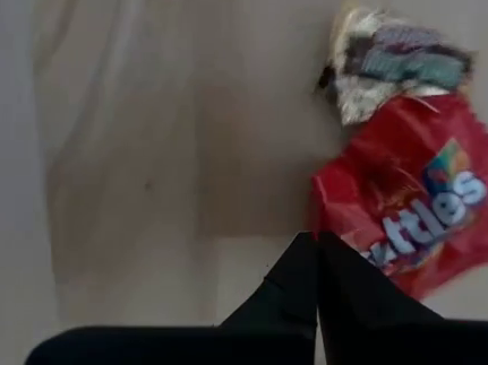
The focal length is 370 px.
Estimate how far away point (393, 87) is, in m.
0.12
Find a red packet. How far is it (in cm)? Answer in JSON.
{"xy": [421, 198], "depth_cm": 11.1}
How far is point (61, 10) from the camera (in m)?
0.10
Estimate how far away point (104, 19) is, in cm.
10.7
